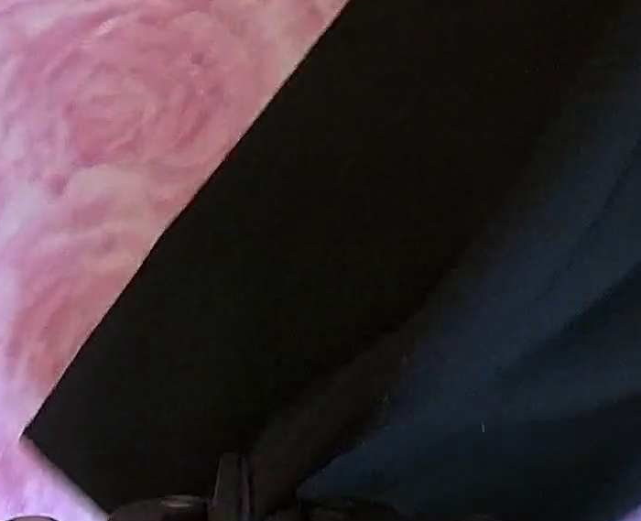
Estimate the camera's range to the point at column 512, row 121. 22.5 cm
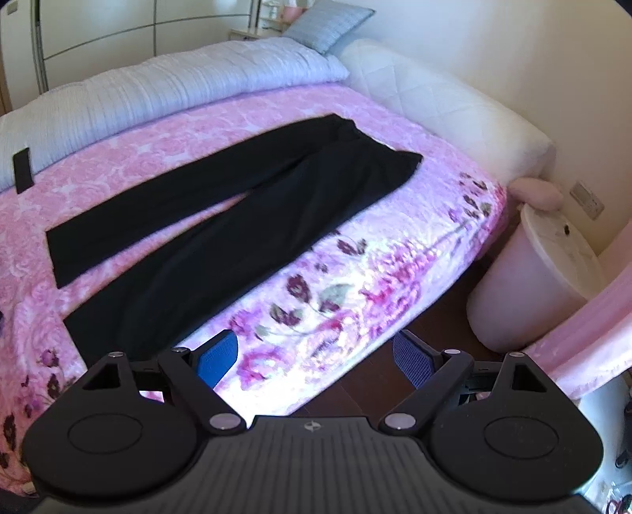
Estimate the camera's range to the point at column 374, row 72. 109.7 cm
